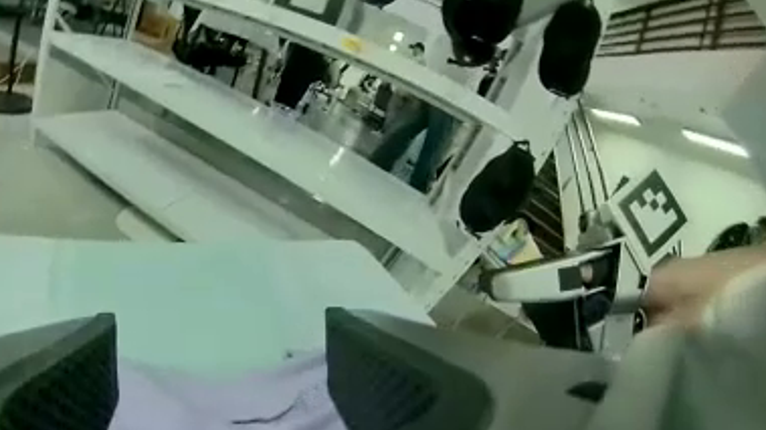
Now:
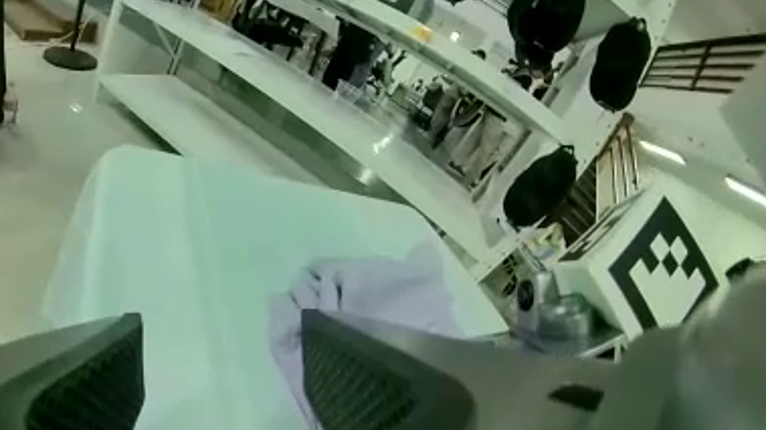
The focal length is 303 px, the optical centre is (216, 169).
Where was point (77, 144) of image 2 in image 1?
[14, 196]
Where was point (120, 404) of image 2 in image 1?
on the gripper
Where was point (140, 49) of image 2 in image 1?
[78, 86]
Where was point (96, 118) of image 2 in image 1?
[34, 164]
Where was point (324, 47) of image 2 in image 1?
[267, 63]
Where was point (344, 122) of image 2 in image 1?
[284, 144]
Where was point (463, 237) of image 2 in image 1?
[422, 250]
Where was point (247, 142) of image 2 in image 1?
[194, 172]
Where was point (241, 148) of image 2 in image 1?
[187, 180]
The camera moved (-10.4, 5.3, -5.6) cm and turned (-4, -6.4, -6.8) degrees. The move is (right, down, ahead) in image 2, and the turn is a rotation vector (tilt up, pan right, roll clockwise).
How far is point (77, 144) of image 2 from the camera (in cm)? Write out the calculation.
In image 1: (14, 196)
Lens distortion: too large to triangulate
Estimated depth ~ 136.4 cm
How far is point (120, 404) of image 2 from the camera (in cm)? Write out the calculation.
In image 1: it moves with the camera, so can't triangulate
Estimated depth ~ 7.5 cm
